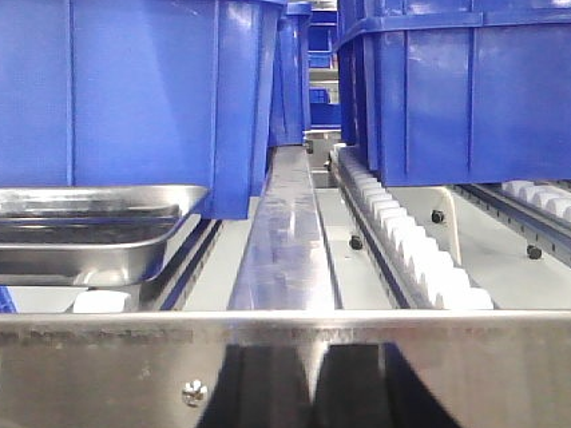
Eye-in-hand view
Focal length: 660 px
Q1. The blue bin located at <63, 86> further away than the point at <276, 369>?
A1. yes

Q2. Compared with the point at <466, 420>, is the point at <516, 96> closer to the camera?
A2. no

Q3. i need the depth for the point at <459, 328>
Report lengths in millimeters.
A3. The depth is 217 mm.

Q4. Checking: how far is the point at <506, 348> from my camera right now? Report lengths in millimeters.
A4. It's roughly 217 mm from the lens.

